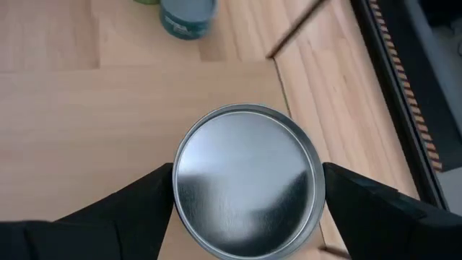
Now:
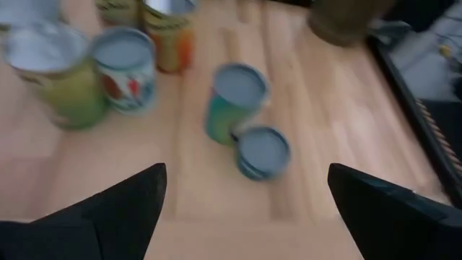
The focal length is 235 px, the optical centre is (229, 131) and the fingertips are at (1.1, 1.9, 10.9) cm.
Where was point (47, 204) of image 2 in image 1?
out of view
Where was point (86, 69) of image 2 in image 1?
out of view
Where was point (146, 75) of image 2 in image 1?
out of view
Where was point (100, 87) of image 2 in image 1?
out of view
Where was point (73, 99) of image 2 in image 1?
out of view
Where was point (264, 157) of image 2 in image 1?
[190, 8]
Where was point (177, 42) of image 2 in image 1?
out of view
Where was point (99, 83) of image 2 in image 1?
out of view
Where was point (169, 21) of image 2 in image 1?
out of view
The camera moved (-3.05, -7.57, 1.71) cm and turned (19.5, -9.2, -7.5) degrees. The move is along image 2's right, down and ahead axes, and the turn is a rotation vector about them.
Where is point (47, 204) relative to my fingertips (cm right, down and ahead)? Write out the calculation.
In image 1: out of view, so can't triangulate
Depth by eye ≈ 23.3 cm
Right of the camera ≈ -18.3 cm
Down from the camera ≈ 7.3 cm
Offset = (right, down, depth) − fingertips = (-18.3, 7.3, 23.3) − (1.1, 1.9, 10.9) = (-19.4, 5.4, 12.4) cm
Between the fingers? no
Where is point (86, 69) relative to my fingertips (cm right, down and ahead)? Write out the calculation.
In image 1: out of view, so can't triangulate
Depth by eye ≈ 22.7 cm
Right of the camera ≈ -14.0 cm
Down from the camera ≈ -6.1 cm
Offset = (right, down, depth) − fingertips = (-14.0, -6.1, 22.7) − (1.1, 1.9, 10.9) = (-15.1, -8.0, 11.8) cm
Between the fingers? no
